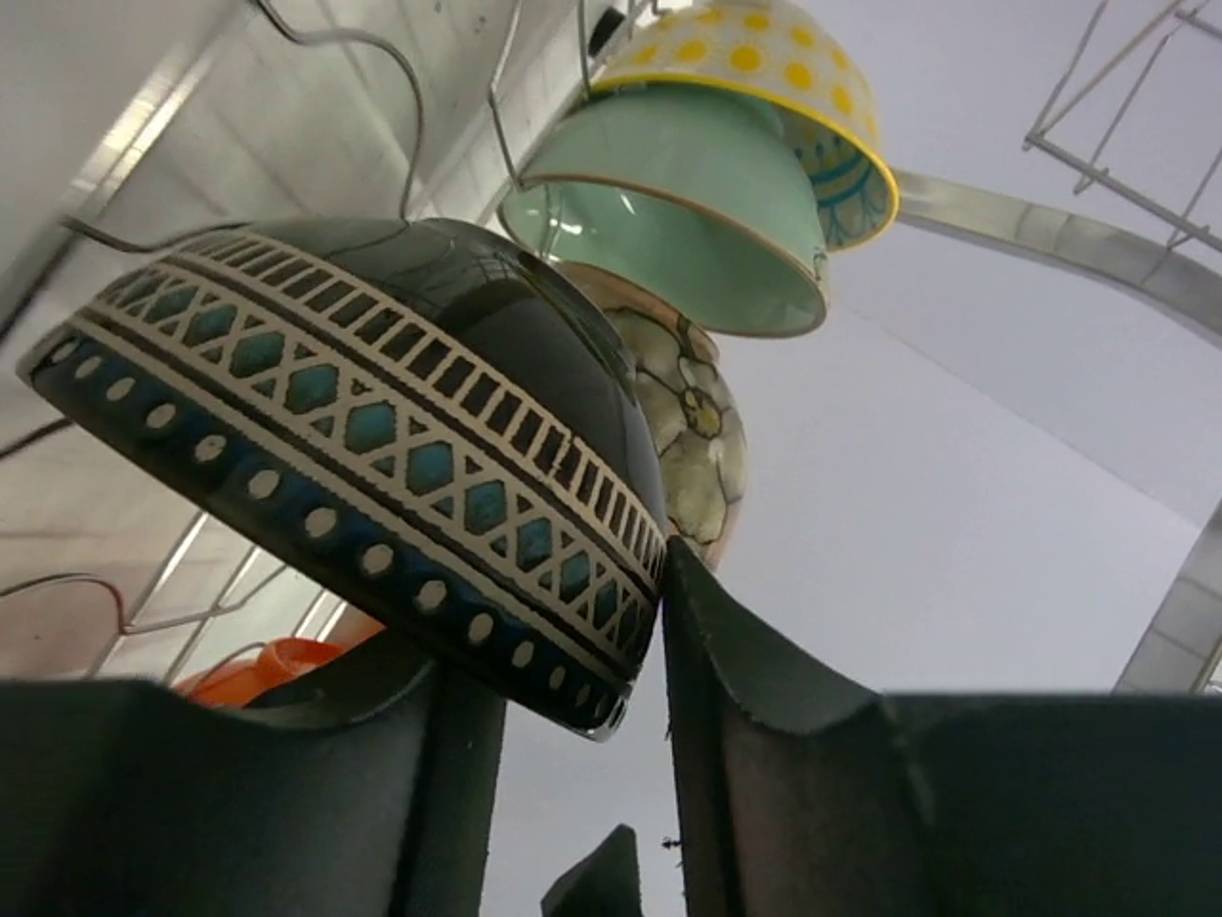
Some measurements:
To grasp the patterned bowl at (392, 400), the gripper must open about 80mm.
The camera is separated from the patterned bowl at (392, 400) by 85mm.
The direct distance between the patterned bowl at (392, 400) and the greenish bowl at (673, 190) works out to 144mm.
